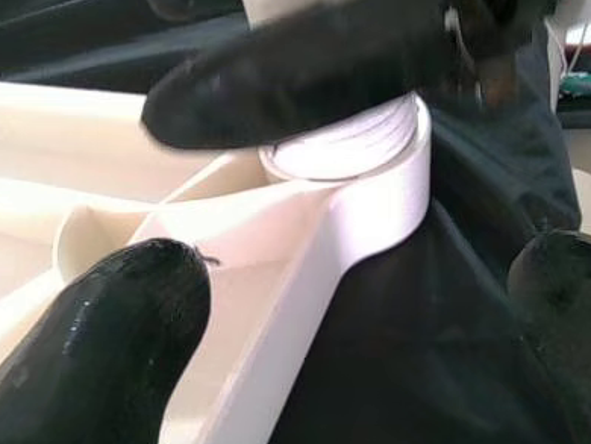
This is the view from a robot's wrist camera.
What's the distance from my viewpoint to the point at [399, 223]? The camera is 0.205 m from the point at [399, 223].
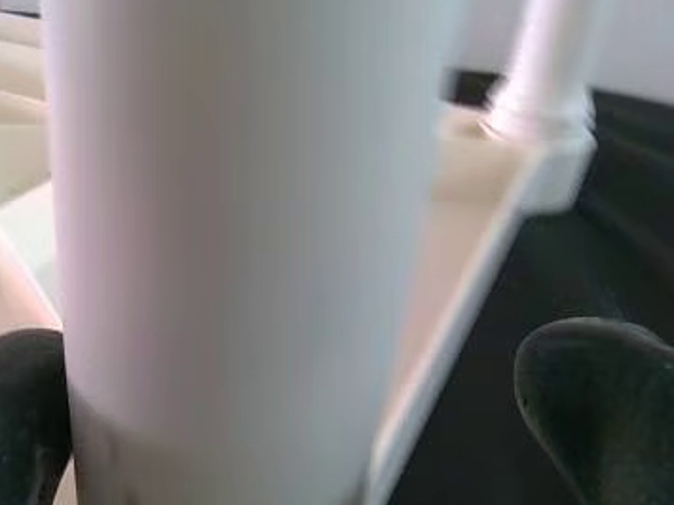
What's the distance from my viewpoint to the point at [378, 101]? The camera is 0.063 m from the point at [378, 101].
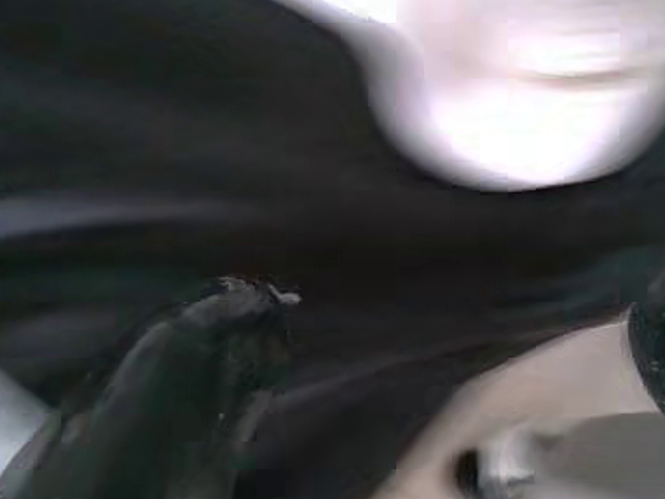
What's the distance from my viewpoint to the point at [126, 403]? The camera is 0.069 m from the point at [126, 403].
